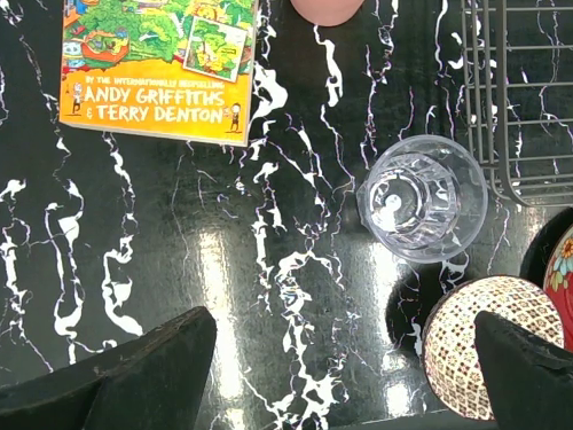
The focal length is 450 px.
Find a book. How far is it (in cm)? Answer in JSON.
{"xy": [158, 48], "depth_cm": 31.9}
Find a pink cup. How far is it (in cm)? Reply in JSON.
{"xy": [326, 0], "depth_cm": 30.1}
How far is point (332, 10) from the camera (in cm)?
32.1
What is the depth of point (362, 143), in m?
0.372
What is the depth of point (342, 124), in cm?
36.8
